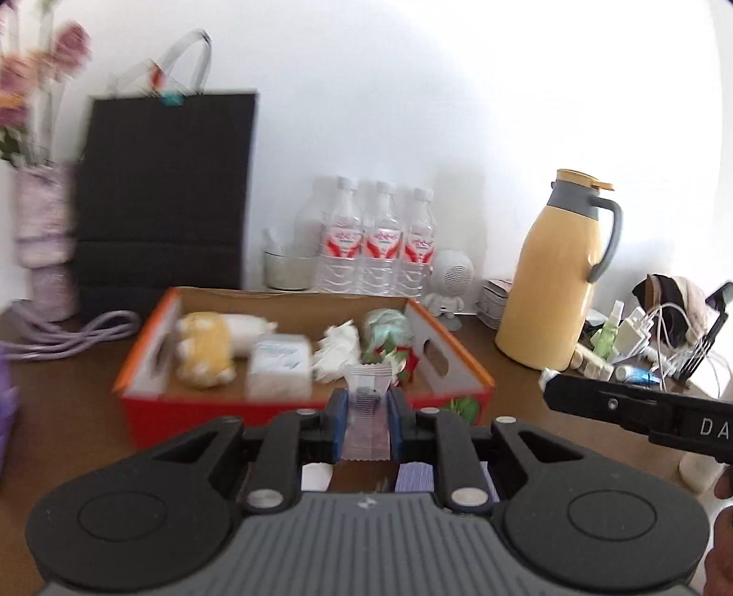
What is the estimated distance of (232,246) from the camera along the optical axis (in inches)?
16.29

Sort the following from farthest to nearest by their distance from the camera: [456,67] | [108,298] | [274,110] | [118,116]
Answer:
[456,67], [274,110], [108,298], [118,116]

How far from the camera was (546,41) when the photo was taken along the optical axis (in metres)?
0.506

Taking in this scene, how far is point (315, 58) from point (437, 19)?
22.9 centimetres

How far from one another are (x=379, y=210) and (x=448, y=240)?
157 mm

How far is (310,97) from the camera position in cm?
46.8

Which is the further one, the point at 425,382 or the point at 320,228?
the point at 320,228

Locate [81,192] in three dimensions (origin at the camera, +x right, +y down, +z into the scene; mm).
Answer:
(-373, -142, 330)

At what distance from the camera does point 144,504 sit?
0.048 m

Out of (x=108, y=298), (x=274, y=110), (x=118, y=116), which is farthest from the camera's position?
(x=274, y=110)

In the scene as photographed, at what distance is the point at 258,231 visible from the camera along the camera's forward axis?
0.527 meters

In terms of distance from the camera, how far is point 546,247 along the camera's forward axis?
46.8 cm

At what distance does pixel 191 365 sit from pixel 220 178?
0.724 feet

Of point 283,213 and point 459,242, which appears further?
point 459,242

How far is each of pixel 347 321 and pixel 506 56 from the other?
56.8 cm

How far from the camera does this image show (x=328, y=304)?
46.5cm

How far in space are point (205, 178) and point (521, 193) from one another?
0.560 metres

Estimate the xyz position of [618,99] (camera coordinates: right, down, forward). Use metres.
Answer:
(0.617, -0.497, 0.591)

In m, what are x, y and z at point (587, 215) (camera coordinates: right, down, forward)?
(0.328, -0.126, 0.435)

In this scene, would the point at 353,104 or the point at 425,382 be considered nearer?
the point at 425,382

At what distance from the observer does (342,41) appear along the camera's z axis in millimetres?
441

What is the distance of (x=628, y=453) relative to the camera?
1.035ft

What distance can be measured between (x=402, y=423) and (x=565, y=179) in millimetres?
500
